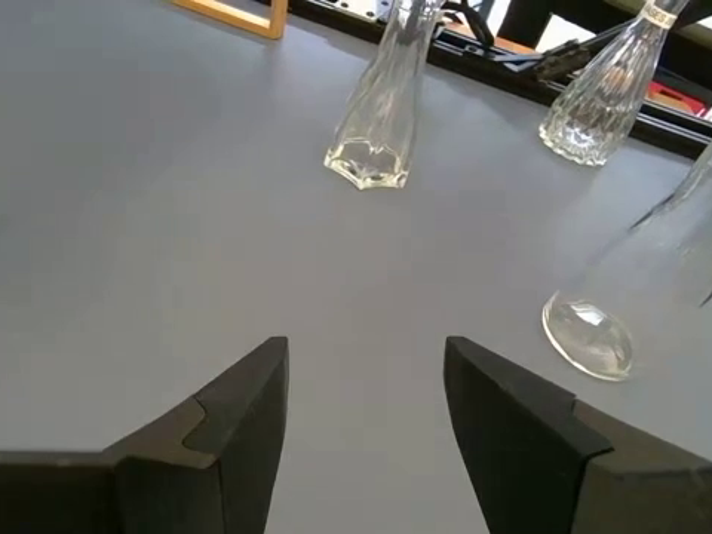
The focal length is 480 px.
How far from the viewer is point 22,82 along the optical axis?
1.036ft

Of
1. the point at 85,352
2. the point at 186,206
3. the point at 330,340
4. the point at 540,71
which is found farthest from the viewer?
the point at 540,71

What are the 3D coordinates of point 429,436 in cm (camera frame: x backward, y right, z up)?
(-21.2, 3.2, -7.4)

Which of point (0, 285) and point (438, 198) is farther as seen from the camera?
point (438, 198)

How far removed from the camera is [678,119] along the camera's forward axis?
533 millimetres

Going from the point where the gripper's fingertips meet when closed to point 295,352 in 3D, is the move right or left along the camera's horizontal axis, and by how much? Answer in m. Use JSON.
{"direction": "left", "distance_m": 0.030}

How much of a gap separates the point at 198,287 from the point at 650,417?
23.9cm

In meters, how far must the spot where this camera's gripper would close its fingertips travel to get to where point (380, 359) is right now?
0.127

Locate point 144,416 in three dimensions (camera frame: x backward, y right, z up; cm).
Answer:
(-18.3, -8.4, -5.9)

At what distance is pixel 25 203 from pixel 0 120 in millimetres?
85

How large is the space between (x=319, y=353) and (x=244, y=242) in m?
0.080

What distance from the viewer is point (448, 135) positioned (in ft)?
1.363

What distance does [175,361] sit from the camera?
8.02 inches

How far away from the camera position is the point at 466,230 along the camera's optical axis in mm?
325

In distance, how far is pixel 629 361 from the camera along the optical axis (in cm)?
26.2

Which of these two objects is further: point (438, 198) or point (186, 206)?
point (438, 198)

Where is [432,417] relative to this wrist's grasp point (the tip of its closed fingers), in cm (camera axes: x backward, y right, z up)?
(-10.9, 3.2, -4.8)

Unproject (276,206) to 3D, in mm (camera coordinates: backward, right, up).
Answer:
(-293, -49, 37)

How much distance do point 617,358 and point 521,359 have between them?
0.052m

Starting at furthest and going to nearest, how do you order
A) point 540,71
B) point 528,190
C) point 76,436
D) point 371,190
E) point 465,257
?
point 540,71
point 528,190
point 371,190
point 465,257
point 76,436

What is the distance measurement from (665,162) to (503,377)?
1.651ft

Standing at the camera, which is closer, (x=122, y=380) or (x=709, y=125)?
(x=122, y=380)

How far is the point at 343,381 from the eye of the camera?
0.720ft

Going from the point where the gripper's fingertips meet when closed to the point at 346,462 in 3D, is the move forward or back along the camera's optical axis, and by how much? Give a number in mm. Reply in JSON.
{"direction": "forward", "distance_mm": 84}

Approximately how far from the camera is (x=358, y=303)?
10.05 inches

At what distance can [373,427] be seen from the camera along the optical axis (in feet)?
0.681

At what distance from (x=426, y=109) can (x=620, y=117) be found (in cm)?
15.9
